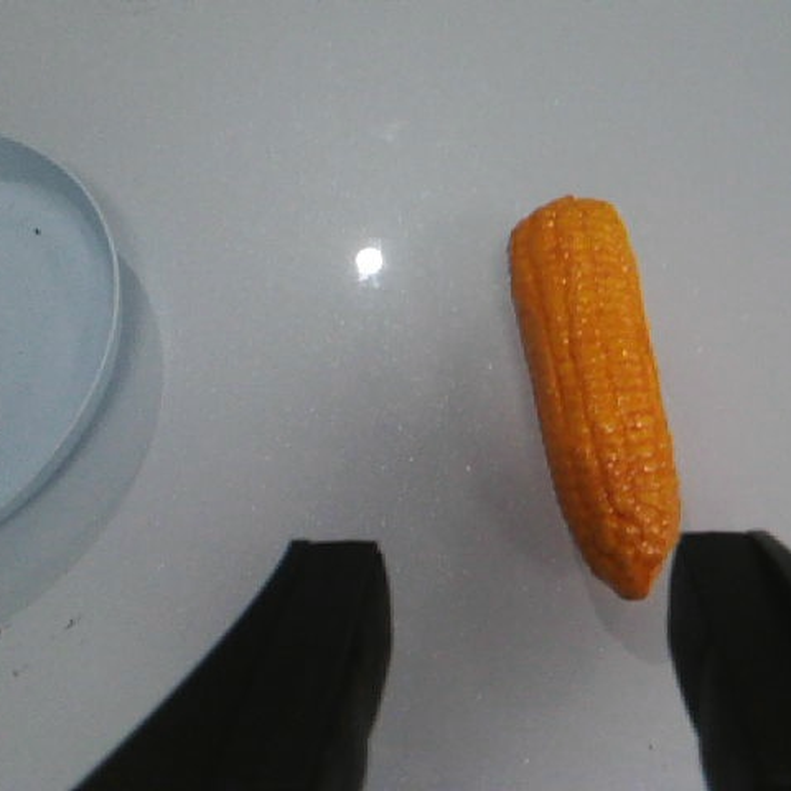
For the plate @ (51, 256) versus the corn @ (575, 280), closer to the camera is the corn.
